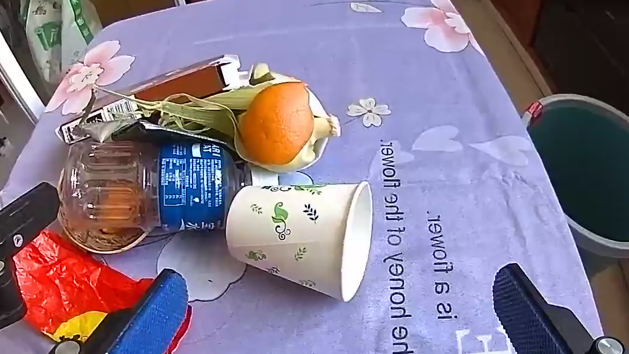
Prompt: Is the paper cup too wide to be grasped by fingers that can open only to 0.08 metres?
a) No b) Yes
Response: a

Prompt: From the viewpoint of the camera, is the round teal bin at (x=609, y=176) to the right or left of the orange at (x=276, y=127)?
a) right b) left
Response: a

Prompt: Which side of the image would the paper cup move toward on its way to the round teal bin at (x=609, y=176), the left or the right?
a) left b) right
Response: b

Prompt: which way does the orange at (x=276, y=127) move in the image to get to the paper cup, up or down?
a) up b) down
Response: b

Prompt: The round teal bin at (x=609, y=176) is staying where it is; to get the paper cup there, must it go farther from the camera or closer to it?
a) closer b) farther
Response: b

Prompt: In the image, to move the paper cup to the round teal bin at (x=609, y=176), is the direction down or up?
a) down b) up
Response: b

